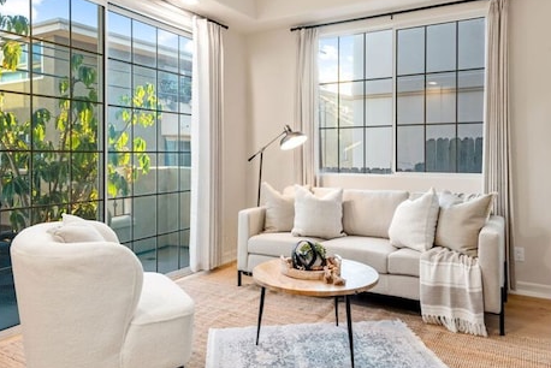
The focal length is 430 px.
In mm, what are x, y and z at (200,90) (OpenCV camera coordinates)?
(-744, -926, 4190)

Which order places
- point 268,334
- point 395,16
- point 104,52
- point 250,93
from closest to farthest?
point 268,334, point 104,52, point 395,16, point 250,93

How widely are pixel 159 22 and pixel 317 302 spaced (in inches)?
112

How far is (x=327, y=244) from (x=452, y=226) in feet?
3.15

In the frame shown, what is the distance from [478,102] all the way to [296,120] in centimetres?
177

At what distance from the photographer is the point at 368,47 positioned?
433 centimetres

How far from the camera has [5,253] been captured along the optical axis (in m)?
2.84

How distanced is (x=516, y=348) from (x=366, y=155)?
2.25 meters

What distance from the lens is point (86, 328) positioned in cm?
182

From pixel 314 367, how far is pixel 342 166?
2512mm

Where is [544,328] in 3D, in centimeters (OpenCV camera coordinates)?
(183, 98, 293)

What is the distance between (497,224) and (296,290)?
1770mm

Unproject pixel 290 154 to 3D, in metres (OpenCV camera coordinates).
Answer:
(0.17, -0.33, 4.70)

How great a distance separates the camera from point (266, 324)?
301 centimetres

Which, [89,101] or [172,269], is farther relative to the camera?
[172,269]

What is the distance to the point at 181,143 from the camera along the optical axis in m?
4.22

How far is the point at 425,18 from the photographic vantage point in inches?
156

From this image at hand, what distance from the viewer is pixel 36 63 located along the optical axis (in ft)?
9.66

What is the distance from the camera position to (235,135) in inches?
190

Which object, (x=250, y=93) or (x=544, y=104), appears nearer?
(x=544, y=104)

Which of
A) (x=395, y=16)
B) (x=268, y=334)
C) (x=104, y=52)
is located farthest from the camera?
(x=395, y=16)

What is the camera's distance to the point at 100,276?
5.88 ft

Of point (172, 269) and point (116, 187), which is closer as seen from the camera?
point (116, 187)
